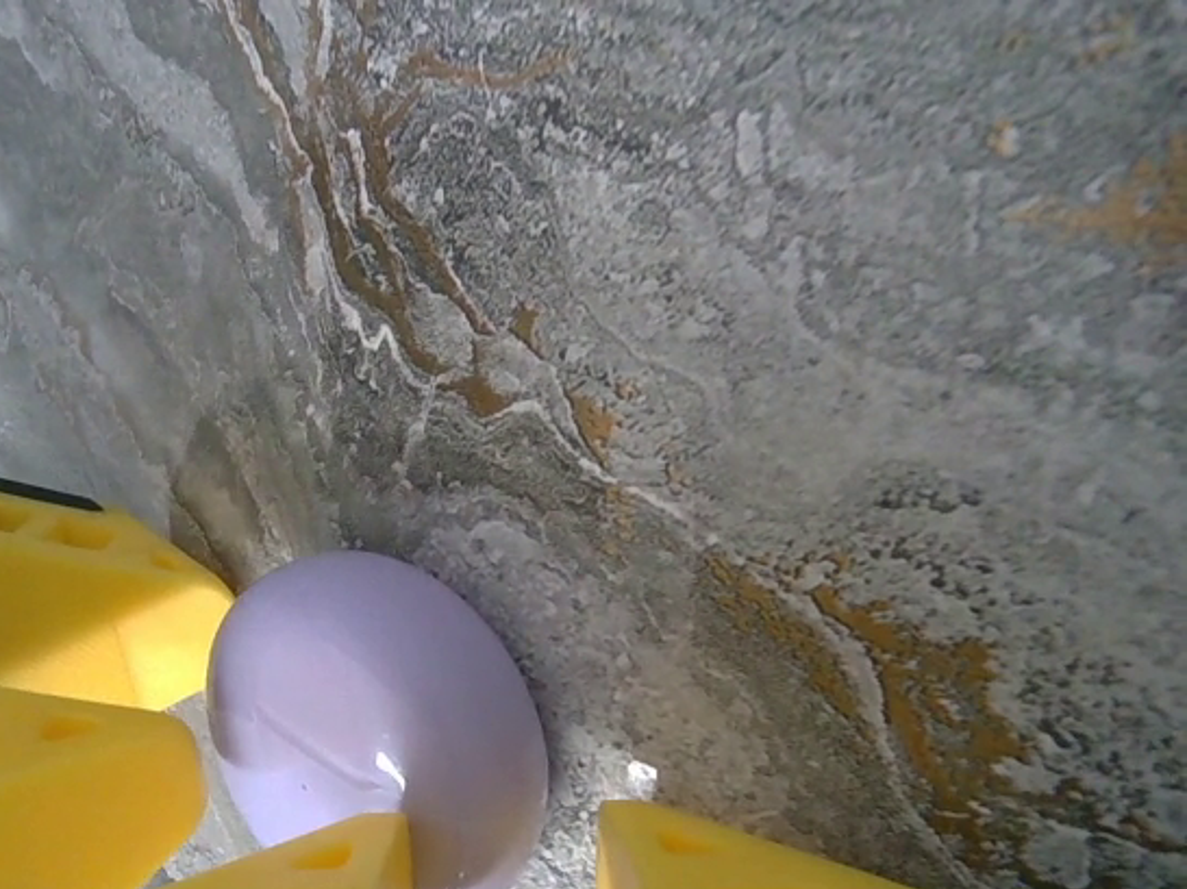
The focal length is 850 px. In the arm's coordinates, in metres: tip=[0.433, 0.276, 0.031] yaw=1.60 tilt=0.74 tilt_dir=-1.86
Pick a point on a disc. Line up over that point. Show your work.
Disc: at (372, 729)
Spot straight below the gripper: (509, 839)
Offset right in the picture ≈ -0.014 m
Offset up in the picture ≈ 0.011 m
Picture right, in the arm's axes = (cos(yaw), sin(yaw)) = (cos(1.60), sin(1.60)) = (-0.029, 1.000)
Picture up, in the arm's axes = (-sin(yaw), cos(yaw)) = (-1.000, -0.029)
Move = offset right × picture right + offset up × picture up = -0.014 × (-0.029, 1.000) + 0.011 × (-1.000, -0.029) = (-0.011, -0.014) m
New position = tip + move = (0.433, 0.276) + (-0.011, -0.014) = (0.422, 0.262) m
Distance to move = √((-0.011)² + (-0.014)²) = 0.018 m
Lined up already (within 0.02 m)? 0.018 < 0.02, so yes
